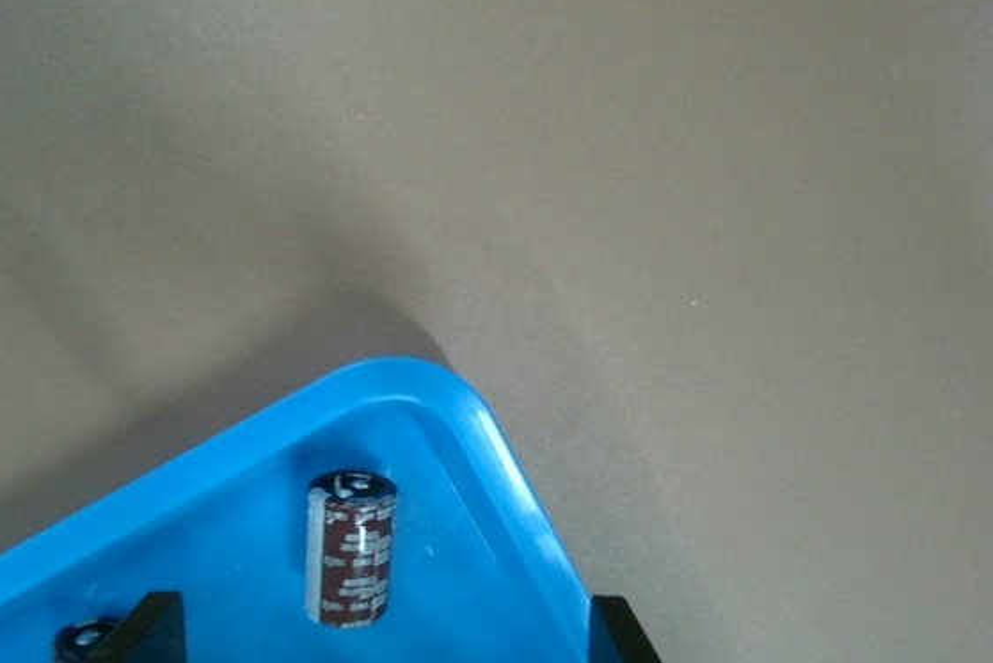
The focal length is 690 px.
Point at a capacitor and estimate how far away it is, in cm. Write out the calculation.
Position in the image: (350, 548)
Opposite edges: (348, 628), (353, 472)
Size in the image = √((353 - 348)² + (628 - 472)²) = 156 px
Physical size ≈ 5.1 cm
Distance from the camera = focal length × physical size / size in the image = 690 × 5.1 / 156 = 22.6 cm
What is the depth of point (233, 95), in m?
0.216
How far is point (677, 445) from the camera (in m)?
0.262
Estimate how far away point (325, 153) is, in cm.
22.3
